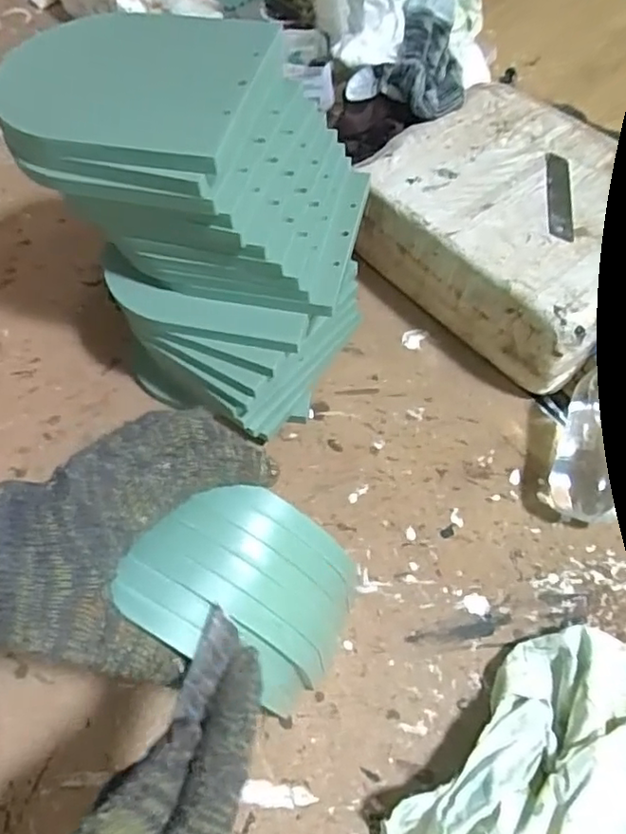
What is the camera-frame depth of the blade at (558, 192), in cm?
49.2
